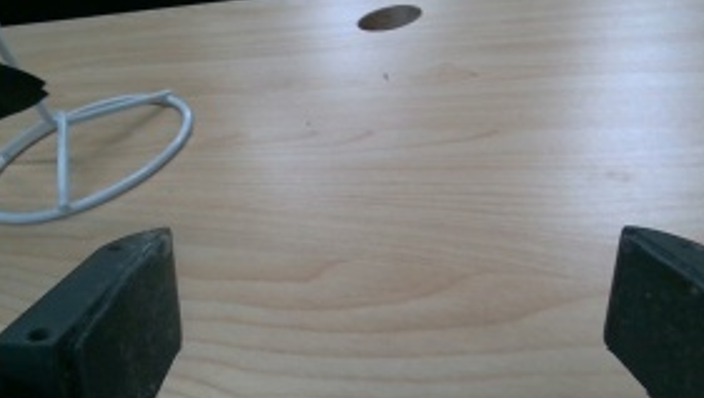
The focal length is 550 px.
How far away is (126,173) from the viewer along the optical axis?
315 millimetres

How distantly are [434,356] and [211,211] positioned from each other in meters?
0.139

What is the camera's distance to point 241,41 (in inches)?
17.72

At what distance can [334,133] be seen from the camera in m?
0.300

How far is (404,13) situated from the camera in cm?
42.0

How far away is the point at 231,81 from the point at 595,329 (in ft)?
0.973

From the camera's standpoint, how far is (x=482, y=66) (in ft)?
1.065

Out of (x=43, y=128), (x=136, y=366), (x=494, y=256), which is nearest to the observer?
(x=136, y=366)

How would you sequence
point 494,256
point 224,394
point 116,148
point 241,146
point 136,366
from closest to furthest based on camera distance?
point 136,366 → point 224,394 → point 494,256 → point 241,146 → point 116,148

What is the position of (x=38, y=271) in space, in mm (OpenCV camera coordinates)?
(-150, 35, 257)

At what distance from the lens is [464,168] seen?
250 mm

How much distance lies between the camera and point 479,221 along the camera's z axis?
221 millimetres

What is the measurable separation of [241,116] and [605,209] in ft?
0.715

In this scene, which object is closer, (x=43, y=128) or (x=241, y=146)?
(x=241, y=146)

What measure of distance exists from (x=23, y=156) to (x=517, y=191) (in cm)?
31.9

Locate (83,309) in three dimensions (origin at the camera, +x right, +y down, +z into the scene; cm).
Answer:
(-3.5, 1.4, 7.0)

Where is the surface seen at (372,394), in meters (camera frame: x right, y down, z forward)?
(0.006, 0.062, 0.169)

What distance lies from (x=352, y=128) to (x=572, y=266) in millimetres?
146

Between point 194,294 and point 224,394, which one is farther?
point 194,294

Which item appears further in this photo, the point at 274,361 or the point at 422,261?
the point at 422,261

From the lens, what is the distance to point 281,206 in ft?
0.845

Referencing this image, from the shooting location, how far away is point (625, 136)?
24.5 centimetres

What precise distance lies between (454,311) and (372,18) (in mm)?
297
